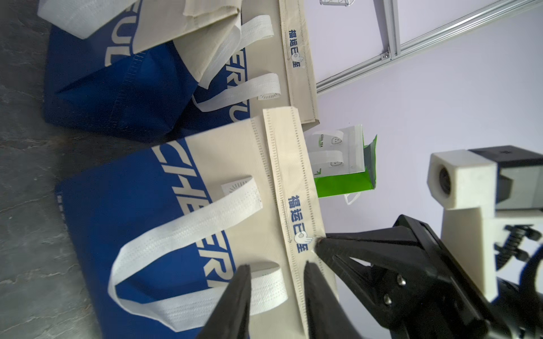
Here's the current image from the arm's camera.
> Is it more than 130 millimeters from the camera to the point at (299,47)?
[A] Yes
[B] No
A
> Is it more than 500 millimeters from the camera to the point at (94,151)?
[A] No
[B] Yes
A
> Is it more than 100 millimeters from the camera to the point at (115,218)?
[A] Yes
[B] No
A
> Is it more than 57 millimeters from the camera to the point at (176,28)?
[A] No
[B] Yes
B
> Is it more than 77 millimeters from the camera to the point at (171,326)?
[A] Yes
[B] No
A
